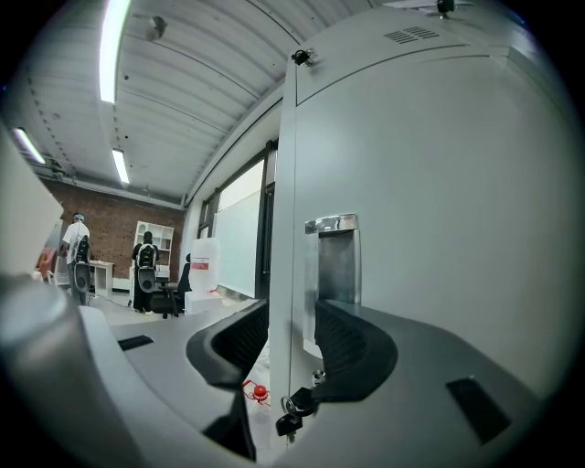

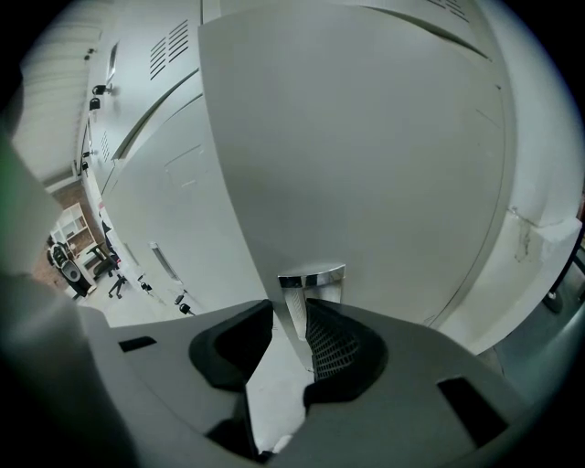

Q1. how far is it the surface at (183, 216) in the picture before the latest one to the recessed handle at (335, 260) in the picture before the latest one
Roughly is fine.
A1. They're about 182 inches apart.

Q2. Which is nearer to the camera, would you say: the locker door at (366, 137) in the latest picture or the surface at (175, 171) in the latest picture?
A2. That's the locker door at (366, 137) in the latest picture.

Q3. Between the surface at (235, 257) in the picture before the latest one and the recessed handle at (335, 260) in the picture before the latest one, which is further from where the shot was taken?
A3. The surface at (235, 257) in the picture before the latest one is further away.

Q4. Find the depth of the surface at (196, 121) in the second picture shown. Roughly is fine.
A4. 4 inches.

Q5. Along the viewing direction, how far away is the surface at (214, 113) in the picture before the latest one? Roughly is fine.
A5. 52 inches.

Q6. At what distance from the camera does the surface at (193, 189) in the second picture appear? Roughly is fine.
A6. It's roughly 5 inches from the lens.

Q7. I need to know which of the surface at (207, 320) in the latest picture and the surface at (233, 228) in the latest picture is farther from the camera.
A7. That would be the surface at (233, 228) in the latest picture.

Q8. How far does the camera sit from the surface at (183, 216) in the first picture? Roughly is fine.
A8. Roughly 136 inches from the viewpoint.

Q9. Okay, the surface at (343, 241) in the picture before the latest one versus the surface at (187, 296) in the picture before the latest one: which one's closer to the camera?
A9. The closer one is the surface at (343, 241) in the picture before the latest one.

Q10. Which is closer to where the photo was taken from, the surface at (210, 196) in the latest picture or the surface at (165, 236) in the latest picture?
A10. The surface at (210, 196) in the latest picture, I think.

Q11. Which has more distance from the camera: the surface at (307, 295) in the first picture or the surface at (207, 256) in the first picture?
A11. The surface at (207, 256) in the first picture is more distant.

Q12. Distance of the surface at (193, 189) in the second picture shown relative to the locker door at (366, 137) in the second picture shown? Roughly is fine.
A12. They're about 7 inches apart.

